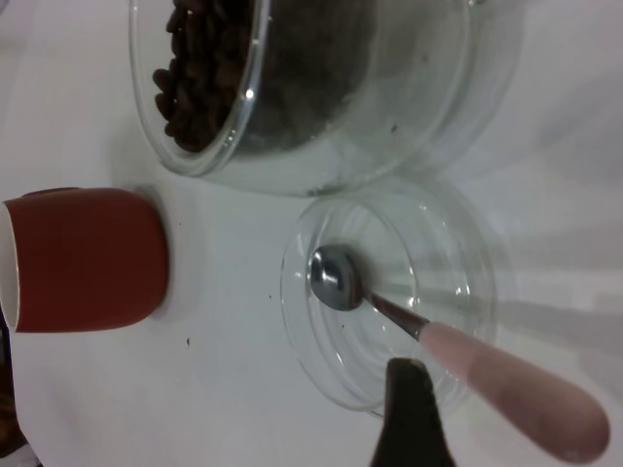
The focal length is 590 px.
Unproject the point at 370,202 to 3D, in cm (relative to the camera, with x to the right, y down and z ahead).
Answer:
(2.4, -1.3, 21.8)

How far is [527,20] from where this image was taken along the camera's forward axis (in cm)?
16.3

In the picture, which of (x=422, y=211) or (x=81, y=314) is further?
(x=81, y=314)

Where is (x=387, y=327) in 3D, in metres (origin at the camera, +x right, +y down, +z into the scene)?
(0.030, 0.032, 0.217)

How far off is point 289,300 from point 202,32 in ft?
0.437

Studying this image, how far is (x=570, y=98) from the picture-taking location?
0.506ft

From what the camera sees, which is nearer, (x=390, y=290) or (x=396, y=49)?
(x=396, y=49)

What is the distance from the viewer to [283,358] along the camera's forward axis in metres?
0.277

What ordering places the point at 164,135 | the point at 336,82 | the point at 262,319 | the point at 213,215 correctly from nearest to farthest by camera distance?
1. the point at 336,82
2. the point at 164,135
3. the point at 262,319
4. the point at 213,215

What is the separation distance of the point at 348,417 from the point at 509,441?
0.077m

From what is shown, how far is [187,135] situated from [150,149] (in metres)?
0.232

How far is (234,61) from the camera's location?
15.4 cm

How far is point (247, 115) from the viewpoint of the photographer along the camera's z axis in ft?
0.450

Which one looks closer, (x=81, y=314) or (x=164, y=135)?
(x=164, y=135)

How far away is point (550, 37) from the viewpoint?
0.516ft

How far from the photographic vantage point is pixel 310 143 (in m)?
0.170

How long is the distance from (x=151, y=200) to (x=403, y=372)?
31.0cm

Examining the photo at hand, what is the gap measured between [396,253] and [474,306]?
3.6cm

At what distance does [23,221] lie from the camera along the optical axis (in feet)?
1.100

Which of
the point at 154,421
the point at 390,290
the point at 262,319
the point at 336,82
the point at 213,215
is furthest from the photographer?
the point at 154,421

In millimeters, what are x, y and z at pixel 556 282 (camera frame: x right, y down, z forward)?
(68, 12, 161)

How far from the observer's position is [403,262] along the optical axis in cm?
20.7

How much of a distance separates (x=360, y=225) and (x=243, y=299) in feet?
0.334
